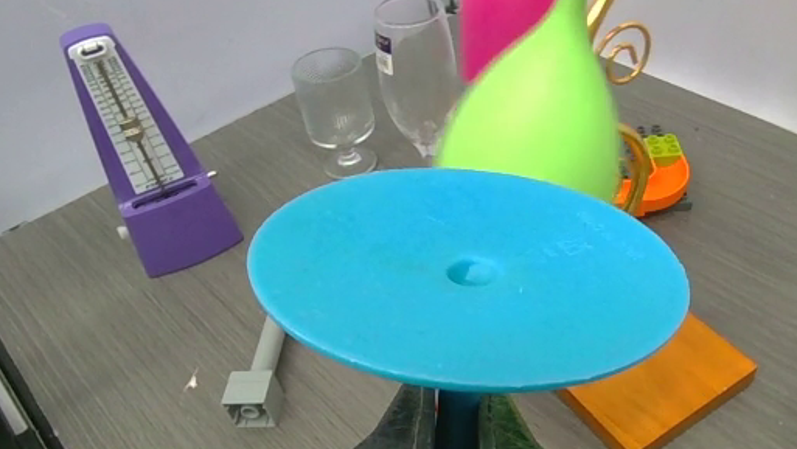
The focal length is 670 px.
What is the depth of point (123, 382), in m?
0.54
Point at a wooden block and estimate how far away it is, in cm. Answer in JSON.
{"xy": [640, 406], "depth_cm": 46.2}
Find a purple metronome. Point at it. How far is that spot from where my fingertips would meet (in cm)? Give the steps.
Where the fingertips would meet: at (459, 400), depth ≈ 14.9 cm
Purple metronome: at (182, 229), depth ≈ 60.1 cm
Ahead = object depth - fingertip depth = 60.1 - 14.9 = 45.2 cm
Right of the fingertips ≈ -25.8 cm
Down from the fingertips ≈ -10.2 cm
Straight-line distance = sqrt(ahead^2 + right^2 + down^2) = sqrt(45.2^2 + (-25.8)^2 + (-10.2)^2) = 53.0 cm
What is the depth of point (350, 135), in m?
0.65
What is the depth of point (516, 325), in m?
0.10
